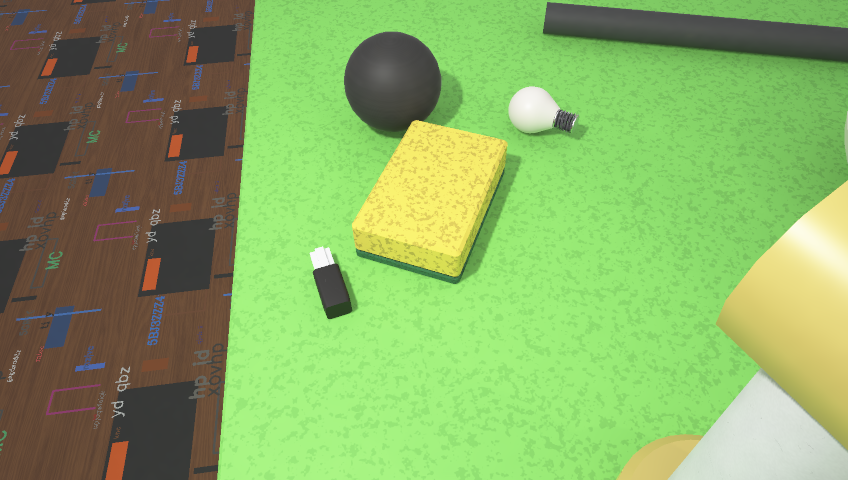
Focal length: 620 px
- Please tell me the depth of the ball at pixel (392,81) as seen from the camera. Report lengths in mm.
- From where the picture was taken, the ball at pixel (392,81) is about 391 mm away.
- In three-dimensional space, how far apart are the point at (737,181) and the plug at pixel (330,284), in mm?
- The 3D distance between the point at (737,181) and the plug at pixel (330,284) comes to 272 mm.
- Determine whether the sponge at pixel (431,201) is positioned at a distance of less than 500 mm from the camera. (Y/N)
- Y.
